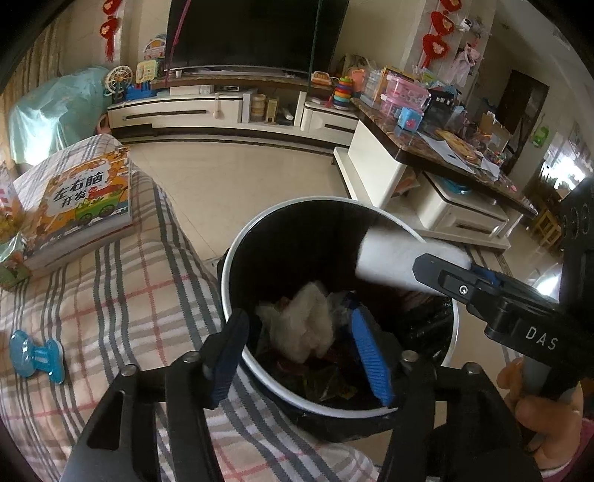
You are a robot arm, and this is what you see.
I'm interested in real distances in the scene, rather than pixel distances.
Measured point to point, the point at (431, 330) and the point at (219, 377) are 18 cm apart.
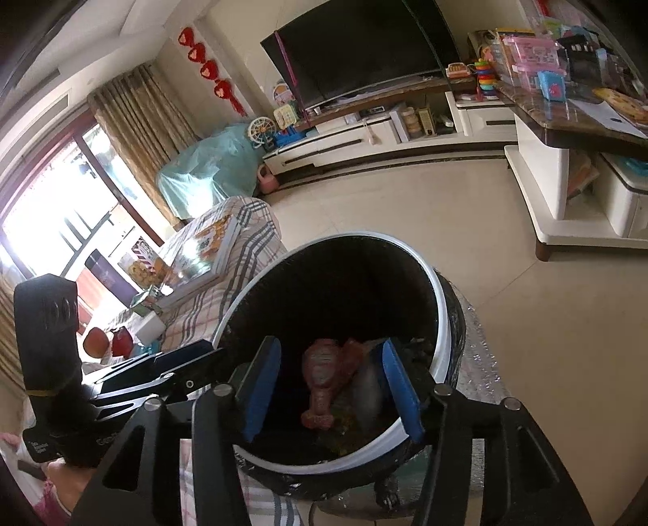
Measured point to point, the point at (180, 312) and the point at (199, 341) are 19 cm apart.
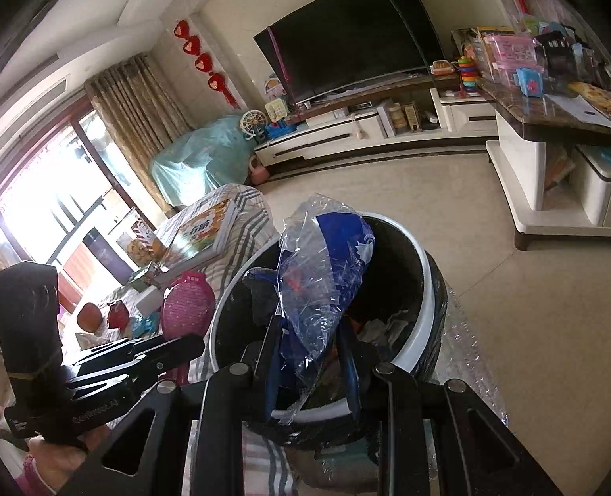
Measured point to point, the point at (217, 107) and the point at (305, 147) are 121 cm apart.
